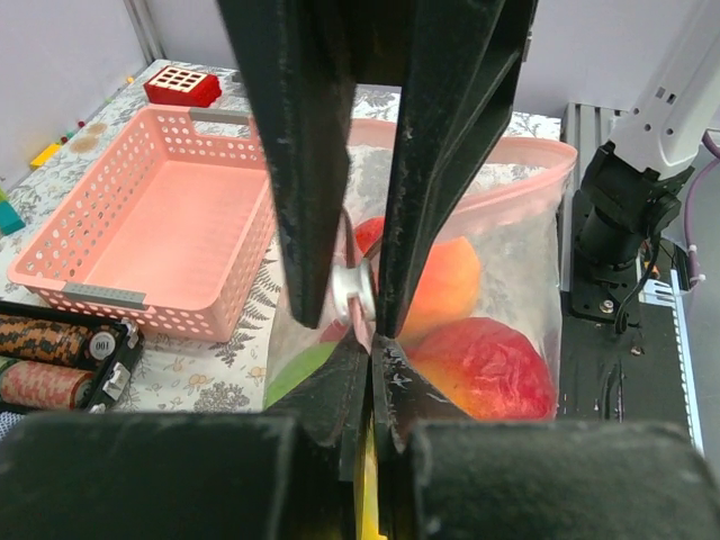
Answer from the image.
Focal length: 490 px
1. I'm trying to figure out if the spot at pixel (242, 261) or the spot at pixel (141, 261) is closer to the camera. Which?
The spot at pixel (242, 261) is nearer the lens.
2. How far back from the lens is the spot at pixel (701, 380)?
The camera is 45.5 centimetres from the spot at pixel (701, 380).
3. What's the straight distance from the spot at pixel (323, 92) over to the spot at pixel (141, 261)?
That's roughly 53.2 centimetres.
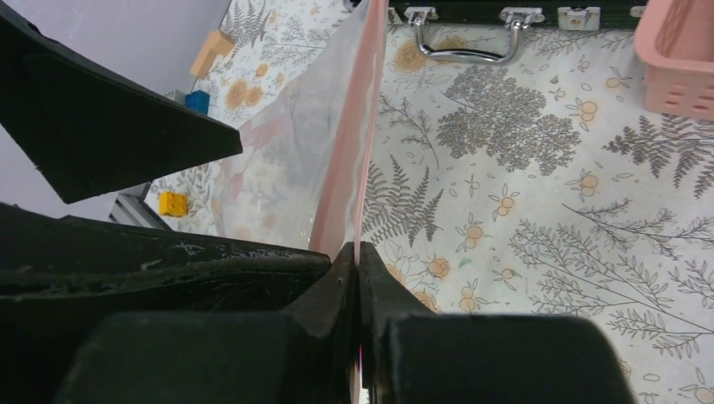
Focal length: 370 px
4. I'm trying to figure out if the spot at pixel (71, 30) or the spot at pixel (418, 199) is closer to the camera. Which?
The spot at pixel (418, 199) is nearer the lens.
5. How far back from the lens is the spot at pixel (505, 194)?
The camera is 30.7 centimetres from the spot at pixel (505, 194).
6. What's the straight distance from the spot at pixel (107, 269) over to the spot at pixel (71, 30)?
That's roughly 65.4 centimetres.
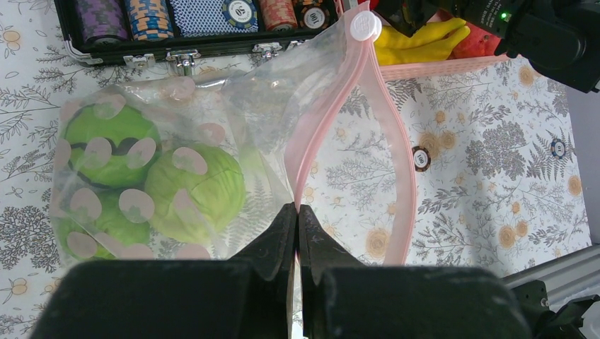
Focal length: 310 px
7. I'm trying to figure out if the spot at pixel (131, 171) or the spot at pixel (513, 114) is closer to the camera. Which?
The spot at pixel (131, 171) is nearer the lens.
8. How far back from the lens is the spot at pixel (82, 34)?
The camera is 28.8 centimetres from the spot at pixel (82, 34).
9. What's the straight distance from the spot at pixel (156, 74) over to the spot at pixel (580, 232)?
That's roughly 78.5 centimetres.
